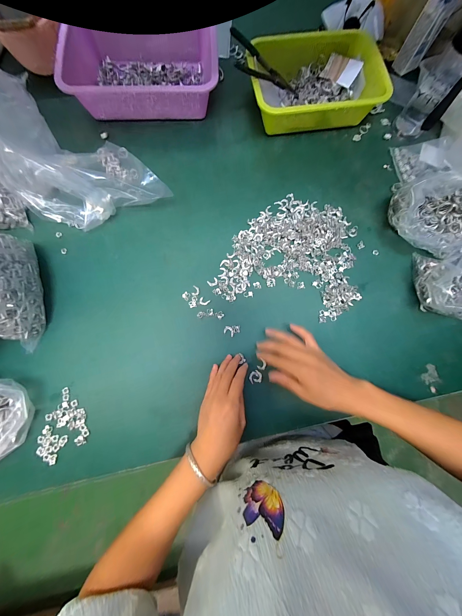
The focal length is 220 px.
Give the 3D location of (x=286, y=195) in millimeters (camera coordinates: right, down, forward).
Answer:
(115, -231, 457)

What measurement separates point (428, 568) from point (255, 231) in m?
0.440

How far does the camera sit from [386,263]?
1.409ft

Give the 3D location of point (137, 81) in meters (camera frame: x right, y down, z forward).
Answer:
(-0.208, -0.504, 0.493)

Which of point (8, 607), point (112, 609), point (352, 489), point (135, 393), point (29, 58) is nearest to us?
point (352, 489)

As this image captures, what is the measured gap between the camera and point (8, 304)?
0.310 metres

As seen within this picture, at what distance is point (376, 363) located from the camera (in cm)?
38.4

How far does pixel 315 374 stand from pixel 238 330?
14.6cm

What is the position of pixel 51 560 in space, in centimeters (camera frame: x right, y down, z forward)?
(-70.1, 98.2, 86.4)

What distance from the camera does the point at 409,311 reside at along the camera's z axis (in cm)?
40.5

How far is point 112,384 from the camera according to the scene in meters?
0.369

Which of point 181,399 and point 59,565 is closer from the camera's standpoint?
point 181,399

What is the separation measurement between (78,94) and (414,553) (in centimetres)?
77.1

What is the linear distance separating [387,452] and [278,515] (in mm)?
479

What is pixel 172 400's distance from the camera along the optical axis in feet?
1.207

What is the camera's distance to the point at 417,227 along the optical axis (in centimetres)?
40.9

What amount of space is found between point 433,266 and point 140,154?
602 mm

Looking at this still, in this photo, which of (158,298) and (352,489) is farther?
(158,298)

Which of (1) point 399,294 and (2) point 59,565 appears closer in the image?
(1) point 399,294

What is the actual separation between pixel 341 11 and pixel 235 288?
0.661 meters

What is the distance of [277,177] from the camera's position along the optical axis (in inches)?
18.44

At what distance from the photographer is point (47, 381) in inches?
14.69

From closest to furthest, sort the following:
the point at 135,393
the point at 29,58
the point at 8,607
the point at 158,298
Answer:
the point at 135,393, the point at 158,298, the point at 29,58, the point at 8,607
